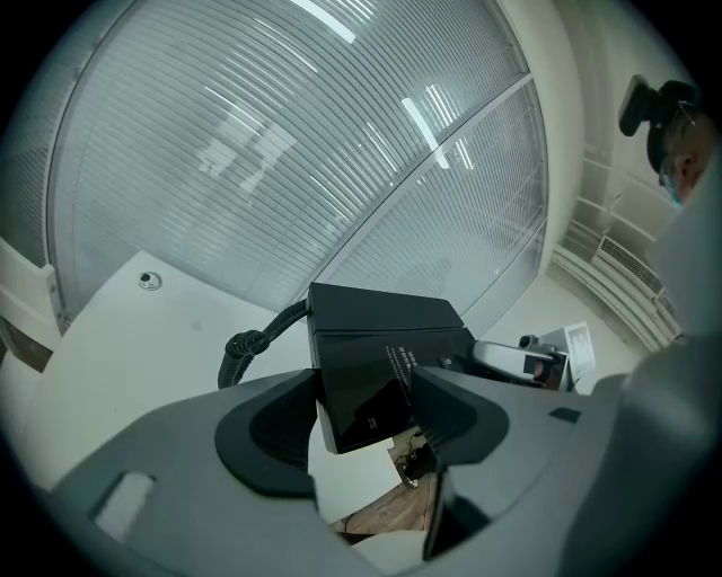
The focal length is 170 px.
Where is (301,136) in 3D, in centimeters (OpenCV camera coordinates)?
(-15.9, -39.3, 34.1)

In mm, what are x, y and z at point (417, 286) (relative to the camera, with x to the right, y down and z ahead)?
(275, -6, 831)

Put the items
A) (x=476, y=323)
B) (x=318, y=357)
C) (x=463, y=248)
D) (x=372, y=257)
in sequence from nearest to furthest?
(x=318, y=357)
(x=372, y=257)
(x=463, y=248)
(x=476, y=323)

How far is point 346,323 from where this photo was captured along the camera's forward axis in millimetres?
116

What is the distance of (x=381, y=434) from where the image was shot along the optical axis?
0.085 m

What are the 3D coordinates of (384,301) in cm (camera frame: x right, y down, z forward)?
(1.7, 1.1, 13.8)

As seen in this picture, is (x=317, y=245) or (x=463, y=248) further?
(x=463, y=248)

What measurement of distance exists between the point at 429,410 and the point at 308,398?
6.8cm

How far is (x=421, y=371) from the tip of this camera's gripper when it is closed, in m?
0.032

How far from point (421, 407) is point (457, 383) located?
3.3 centimetres

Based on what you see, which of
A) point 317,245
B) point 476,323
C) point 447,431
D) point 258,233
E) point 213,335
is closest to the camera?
point 447,431

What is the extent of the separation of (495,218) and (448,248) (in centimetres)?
37.6

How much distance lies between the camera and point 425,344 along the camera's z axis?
12.8cm

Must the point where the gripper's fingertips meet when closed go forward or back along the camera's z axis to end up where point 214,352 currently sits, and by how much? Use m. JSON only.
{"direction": "forward", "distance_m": 0.196}

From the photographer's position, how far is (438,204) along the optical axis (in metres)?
0.601

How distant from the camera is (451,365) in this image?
127mm

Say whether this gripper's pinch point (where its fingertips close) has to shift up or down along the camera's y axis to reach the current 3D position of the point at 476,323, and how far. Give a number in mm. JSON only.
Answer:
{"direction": "down", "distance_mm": 302}

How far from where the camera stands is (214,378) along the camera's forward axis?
26.6 centimetres

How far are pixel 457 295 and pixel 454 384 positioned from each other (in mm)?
1118

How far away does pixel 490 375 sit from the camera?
5.22 inches

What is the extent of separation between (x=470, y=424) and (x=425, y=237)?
0.712 metres

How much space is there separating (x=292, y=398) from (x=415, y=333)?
0.322 feet

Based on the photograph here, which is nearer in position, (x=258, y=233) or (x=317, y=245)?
(x=258, y=233)

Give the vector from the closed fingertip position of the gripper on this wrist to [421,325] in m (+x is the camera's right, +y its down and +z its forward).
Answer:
(0.040, -0.022, 0.026)

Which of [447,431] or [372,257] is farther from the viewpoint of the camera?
[372,257]

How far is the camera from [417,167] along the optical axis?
48.2 centimetres

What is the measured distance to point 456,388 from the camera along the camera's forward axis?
0.066 m
